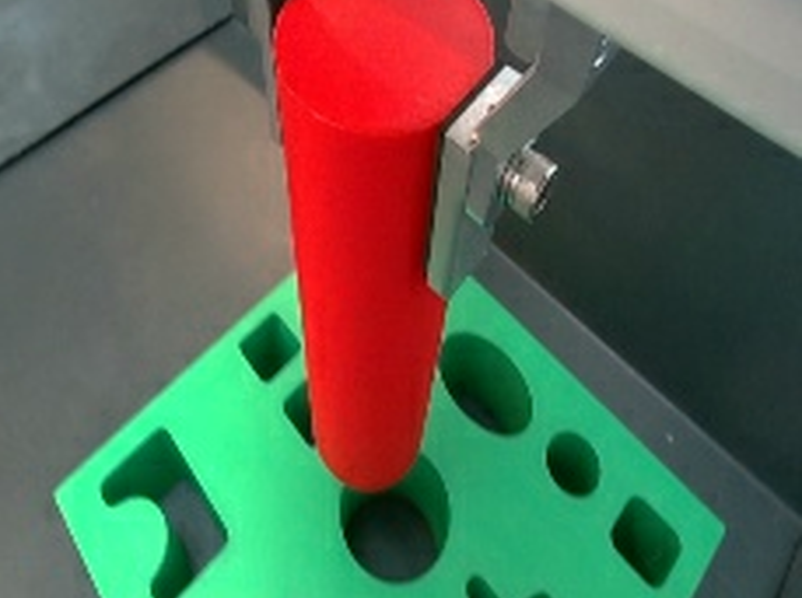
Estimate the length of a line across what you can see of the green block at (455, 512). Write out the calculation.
Physical span ≈ 30.7 cm
Endpoints: (64, 512), (709, 512)
Span in the image = 709 − 64 = 645 px
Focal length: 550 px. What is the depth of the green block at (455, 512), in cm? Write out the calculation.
Depth = focal length × physical span ÷ span in the image = 550 × 30.7 ÷ 645 = 26.2 cm
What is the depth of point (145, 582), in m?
0.24
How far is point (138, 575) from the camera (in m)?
0.25
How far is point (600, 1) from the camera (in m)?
0.07
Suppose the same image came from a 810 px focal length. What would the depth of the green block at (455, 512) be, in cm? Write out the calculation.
Depth = focal length × physical span ÷ span in the image = 810 × 30.7 ÷ 645 = 38.6 cm
